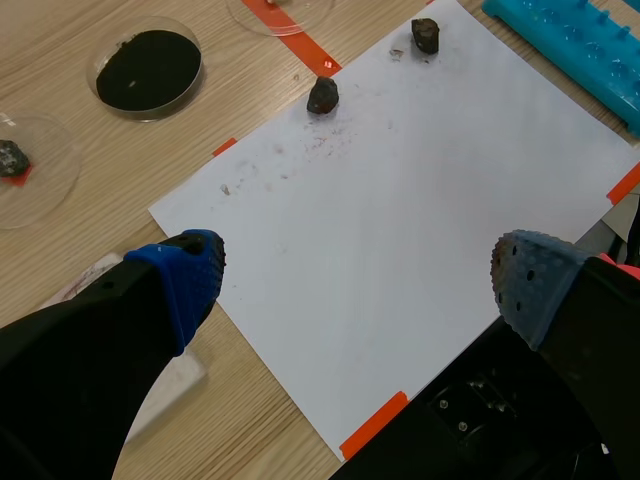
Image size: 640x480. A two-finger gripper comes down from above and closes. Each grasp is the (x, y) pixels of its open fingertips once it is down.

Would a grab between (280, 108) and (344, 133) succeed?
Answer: No

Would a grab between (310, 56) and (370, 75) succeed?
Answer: No

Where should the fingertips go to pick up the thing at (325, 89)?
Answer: [[300, 91], [349, 111]]

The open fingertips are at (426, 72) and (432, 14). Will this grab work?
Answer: Yes

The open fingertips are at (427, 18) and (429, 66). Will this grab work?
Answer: Yes

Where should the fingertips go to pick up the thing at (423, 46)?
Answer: [[386, 38], [461, 44]]

